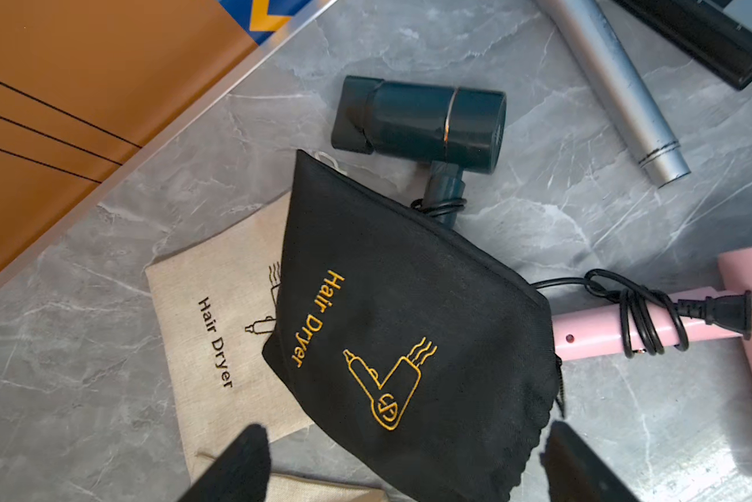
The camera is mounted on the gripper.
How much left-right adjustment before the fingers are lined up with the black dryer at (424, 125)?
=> Right 1.3 cm.
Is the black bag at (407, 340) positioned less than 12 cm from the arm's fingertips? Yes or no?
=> No.
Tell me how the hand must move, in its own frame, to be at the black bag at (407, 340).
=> Left 0.1 cm, down 11.2 cm, forward 15.6 cm.
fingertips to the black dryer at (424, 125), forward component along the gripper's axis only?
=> 26.2 cm.
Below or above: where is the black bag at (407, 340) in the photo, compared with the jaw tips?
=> Above.
